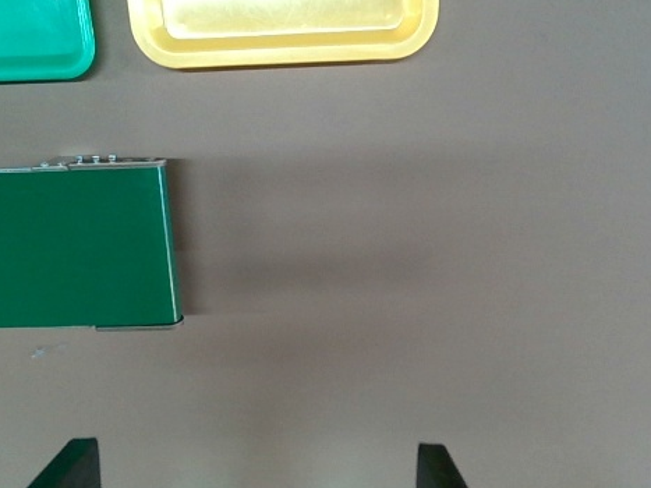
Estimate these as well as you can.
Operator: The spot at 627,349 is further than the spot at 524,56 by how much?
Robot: Roughly 10.5 centimetres
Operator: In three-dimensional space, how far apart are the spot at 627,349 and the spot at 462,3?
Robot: Roughly 41.7 centimetres
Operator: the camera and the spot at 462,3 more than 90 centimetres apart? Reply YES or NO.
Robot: NO
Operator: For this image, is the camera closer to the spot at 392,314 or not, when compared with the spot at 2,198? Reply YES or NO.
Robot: NO
